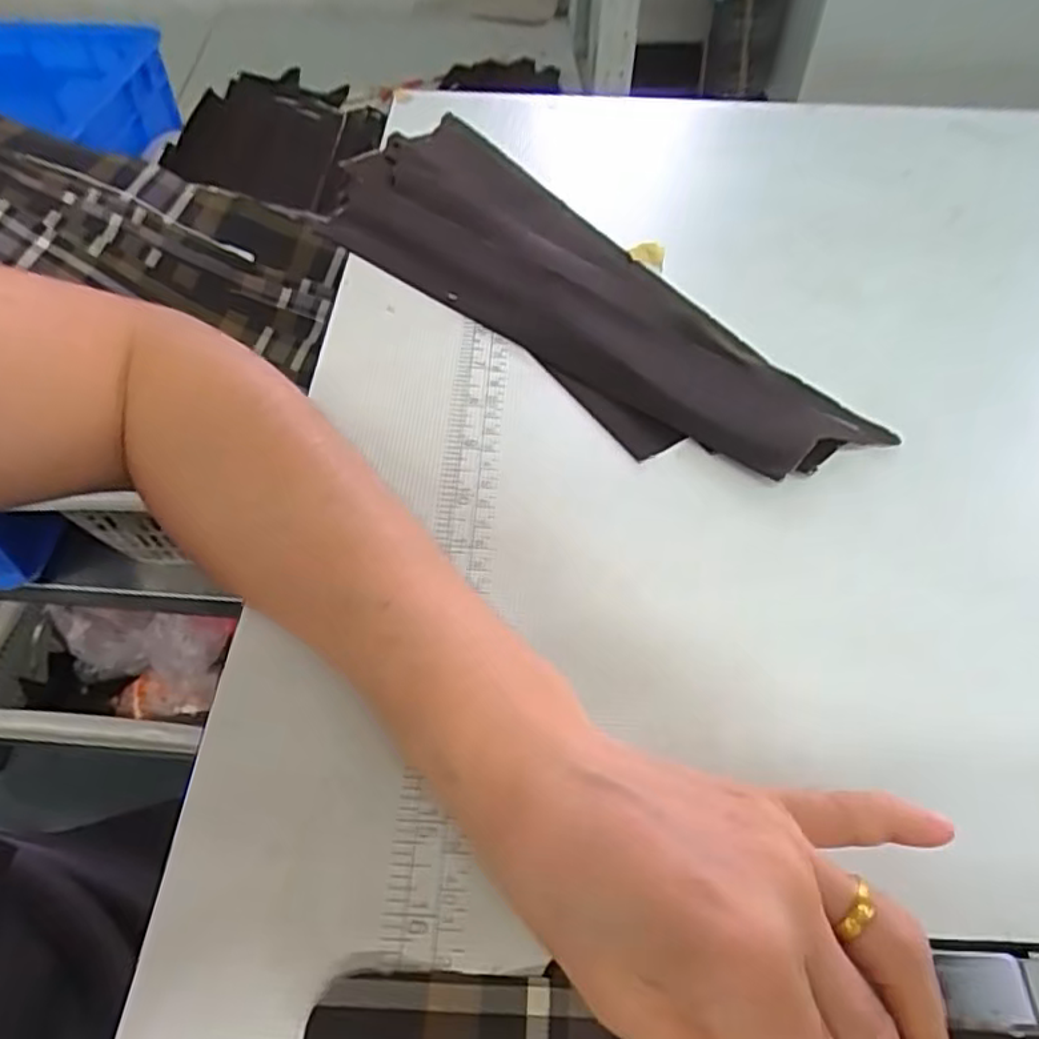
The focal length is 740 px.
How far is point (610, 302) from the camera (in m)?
0.368
